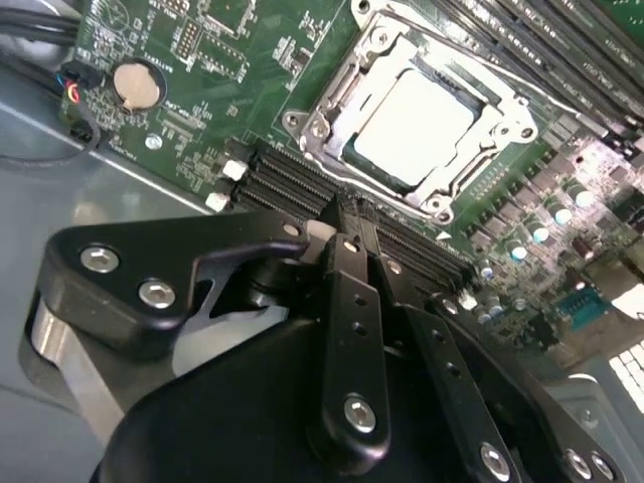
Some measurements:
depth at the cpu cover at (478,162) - 189 millimeters
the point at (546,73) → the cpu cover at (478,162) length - 45 millimeters
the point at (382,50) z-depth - 161 millimeters
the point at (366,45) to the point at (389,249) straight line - 106 millimeters
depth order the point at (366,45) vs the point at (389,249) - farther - the point at (389,249)
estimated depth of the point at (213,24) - 164 millimeters
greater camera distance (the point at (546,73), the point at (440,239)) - the point at (440,239)
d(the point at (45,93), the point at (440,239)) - 216 millimeters
